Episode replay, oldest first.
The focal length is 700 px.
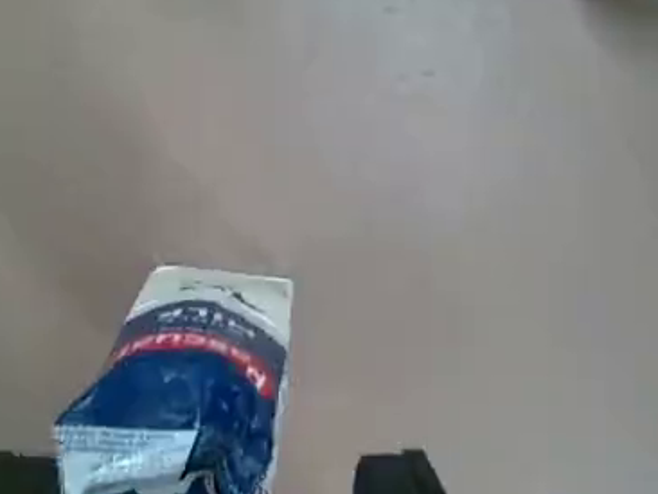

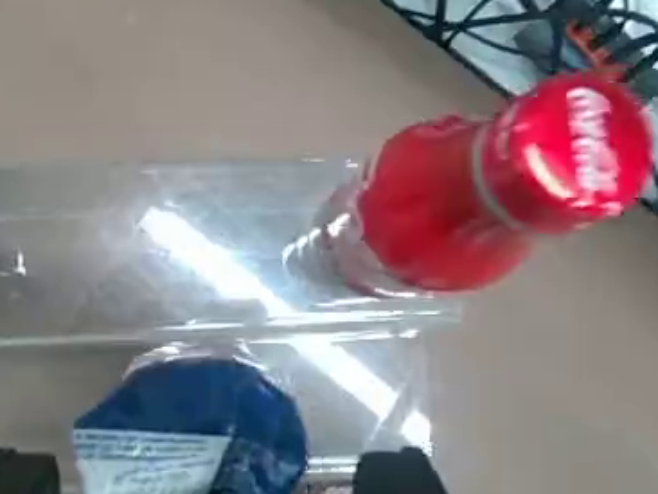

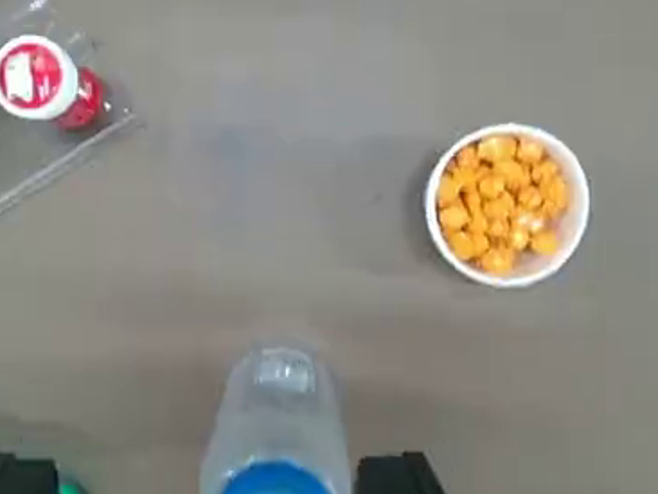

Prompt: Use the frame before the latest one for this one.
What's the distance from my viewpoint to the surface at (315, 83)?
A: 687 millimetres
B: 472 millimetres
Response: B

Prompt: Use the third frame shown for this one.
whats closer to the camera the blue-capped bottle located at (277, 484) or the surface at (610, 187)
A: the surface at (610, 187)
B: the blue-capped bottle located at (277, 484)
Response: B

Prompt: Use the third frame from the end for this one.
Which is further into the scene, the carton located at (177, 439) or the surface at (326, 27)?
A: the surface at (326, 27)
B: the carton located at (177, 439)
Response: A

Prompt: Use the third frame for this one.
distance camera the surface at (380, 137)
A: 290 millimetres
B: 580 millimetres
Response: B

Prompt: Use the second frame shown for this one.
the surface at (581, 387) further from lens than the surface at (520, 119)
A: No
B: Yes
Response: B

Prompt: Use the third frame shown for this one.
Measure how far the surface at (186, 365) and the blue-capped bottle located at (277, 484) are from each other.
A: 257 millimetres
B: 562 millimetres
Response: A

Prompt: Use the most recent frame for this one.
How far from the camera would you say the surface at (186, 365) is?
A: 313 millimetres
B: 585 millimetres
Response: B

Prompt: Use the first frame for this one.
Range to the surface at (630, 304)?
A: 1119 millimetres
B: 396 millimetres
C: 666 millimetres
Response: B

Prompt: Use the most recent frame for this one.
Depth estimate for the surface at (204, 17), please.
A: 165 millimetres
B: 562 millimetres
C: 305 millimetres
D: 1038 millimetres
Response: B

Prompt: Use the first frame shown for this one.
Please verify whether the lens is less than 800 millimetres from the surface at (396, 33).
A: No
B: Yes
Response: B

